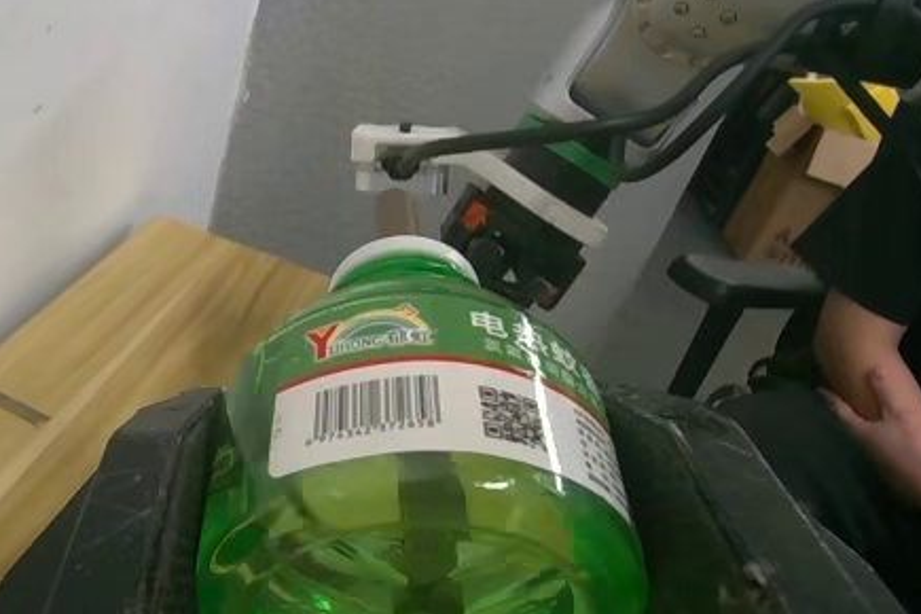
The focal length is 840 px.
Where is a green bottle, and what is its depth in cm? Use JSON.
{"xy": [418, 545], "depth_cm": 6.9}
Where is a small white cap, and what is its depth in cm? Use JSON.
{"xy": [394, 244], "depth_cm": 10.9}
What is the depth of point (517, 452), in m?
0.069
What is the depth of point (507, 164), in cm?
32.7
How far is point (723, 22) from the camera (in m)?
0.288
